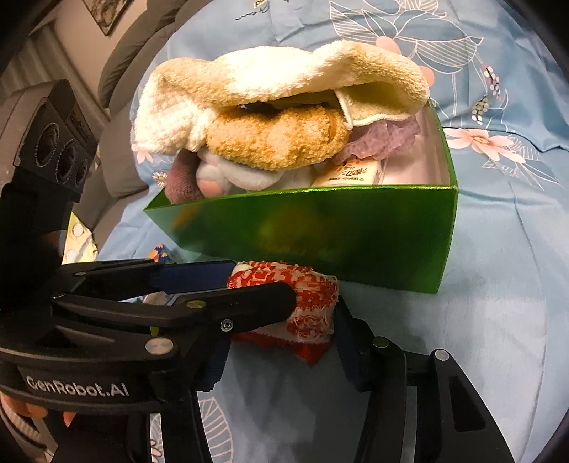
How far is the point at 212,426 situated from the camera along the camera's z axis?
0.099 m

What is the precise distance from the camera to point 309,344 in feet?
0.323

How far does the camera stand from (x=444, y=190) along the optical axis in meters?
0.054

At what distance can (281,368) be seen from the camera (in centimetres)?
11.3

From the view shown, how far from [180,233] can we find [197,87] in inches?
5.46

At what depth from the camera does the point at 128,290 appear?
0.346 feet

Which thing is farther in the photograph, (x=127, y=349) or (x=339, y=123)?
(x=339, y=123)

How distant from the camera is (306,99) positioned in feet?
0.418

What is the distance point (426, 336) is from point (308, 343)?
2.45 inches

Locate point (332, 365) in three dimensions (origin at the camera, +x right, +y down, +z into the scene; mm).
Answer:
(27, 65, 102)

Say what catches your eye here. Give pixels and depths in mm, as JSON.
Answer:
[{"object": "packet", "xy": [356, 175], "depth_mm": 155}, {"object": "purple cloth", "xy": [384, 139], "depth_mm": 135}, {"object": "plush toy", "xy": [221, 175], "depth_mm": 155}, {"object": "cream-and-tan towel", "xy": [285, 93], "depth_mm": 105}]

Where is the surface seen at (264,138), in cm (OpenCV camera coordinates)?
(-1.1, -6.3, 12.1)

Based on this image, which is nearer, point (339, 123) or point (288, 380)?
point (288, 380)

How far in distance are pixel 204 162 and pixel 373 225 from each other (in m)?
0.141

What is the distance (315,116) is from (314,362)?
14.7cm

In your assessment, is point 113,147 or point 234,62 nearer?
point 234,62

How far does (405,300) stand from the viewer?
0.105 metres

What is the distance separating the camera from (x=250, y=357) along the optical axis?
0.410ft
